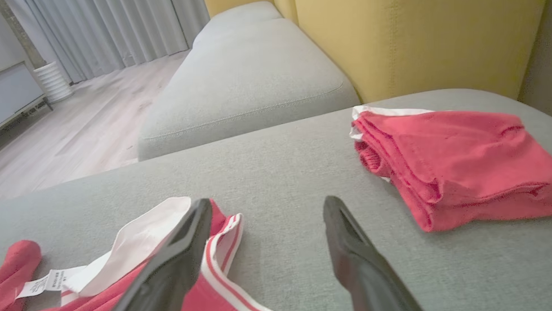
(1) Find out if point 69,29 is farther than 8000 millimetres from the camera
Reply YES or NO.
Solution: NO.
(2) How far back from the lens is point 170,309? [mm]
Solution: Approximately 66 millimetres.
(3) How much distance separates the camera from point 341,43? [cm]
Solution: Approximately 78.3 centimetres.
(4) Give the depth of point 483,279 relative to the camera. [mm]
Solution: Approximately 196 millimetres.
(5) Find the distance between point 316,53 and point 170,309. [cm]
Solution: Approximately 88.4 centimetres.
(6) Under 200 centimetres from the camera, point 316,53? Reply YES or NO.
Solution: YES.
